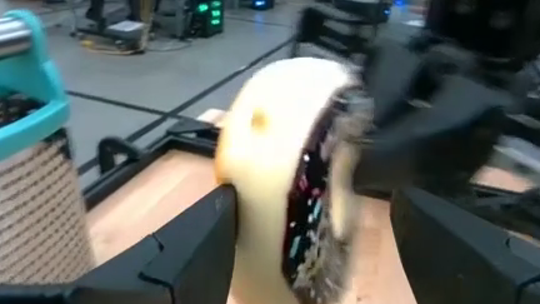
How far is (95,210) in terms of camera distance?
50.6 cm

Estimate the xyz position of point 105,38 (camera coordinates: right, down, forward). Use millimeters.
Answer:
(-1727, -1196, 4194)

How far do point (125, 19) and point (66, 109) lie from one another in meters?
4.754

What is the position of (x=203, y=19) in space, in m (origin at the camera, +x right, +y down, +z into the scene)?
(-0.807, -1.597, 4.796)

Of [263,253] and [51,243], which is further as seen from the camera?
[51,243]

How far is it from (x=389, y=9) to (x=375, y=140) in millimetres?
934

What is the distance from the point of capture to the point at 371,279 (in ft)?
1.422

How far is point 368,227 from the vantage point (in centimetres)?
51.1

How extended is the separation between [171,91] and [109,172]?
277.2cm

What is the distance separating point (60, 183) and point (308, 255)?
0.804 ft

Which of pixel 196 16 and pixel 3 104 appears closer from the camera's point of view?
pixel 3 104

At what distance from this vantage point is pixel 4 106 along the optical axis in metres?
0.293

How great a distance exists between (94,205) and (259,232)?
0.460 m

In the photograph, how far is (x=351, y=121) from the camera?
13.1 cm

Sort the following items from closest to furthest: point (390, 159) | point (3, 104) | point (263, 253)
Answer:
point (263, 253) < point (390, 159) < point (3, 104)

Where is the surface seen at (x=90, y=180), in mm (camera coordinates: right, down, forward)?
(-239, 38, 543)

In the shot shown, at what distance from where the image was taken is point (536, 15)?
17.8 cm

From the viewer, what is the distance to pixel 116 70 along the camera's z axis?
356.7 centimetres

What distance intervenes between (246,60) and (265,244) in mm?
4108

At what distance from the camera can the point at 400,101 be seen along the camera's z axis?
0.181 meters

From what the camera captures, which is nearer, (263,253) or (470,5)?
(263,253)

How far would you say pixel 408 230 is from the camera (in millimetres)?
95

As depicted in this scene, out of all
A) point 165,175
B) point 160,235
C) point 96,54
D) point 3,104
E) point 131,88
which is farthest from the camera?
point 96,54
